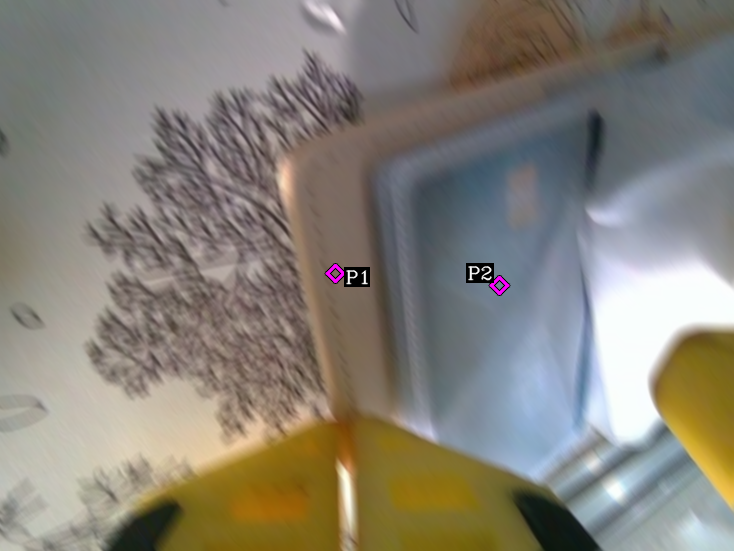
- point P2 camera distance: 10.2 centimetres
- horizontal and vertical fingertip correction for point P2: right 3.2 centimetres; up 2.2 centimetres
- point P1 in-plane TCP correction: left 0.2 centimetres; up 3.3 centimetres
